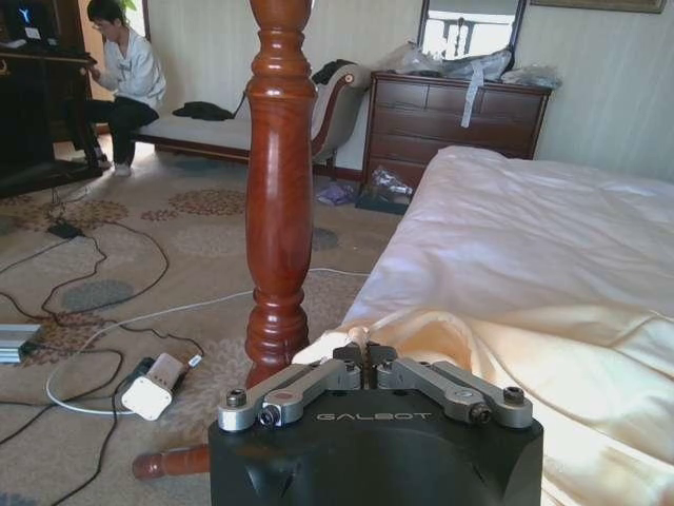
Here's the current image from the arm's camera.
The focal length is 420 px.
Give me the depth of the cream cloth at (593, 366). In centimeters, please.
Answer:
about 24.8 centimeters
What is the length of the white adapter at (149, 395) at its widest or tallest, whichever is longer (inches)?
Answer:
about 6.9 inches
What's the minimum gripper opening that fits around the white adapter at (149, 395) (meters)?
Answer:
about 0.092 meters
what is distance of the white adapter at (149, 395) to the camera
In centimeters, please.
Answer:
about 103.3 centimeters
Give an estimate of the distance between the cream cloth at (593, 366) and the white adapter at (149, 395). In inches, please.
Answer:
about 41.1 inches
